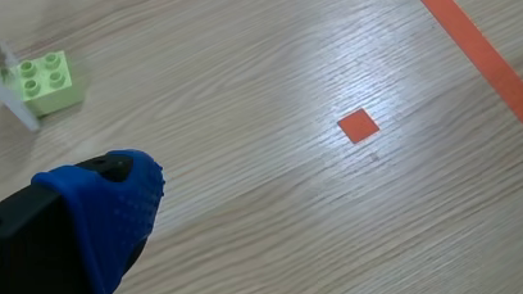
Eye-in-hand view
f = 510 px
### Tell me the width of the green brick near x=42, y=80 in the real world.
Somewhere near 0.034 m.

